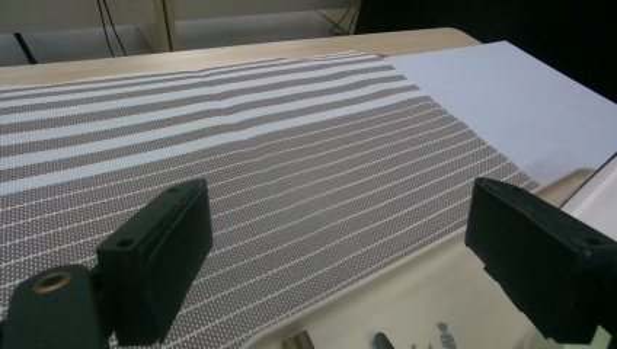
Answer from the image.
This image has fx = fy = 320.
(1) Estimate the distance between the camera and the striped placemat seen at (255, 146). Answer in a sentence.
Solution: The distance between the camera and the striped placemat seen at (255, 146) comes out to 25.7cm.
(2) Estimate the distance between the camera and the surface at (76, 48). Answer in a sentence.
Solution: The distance between the camera and the surface at (76, 48) comes out to 142.3cm.
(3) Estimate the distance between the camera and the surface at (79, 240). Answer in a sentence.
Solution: The distance between the camera and the surface at (79, 240) comes out to 18.1cm.
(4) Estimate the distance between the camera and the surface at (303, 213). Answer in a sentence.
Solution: The distance between the camera and the surface at (303, 213) comes out to 22.1cm.
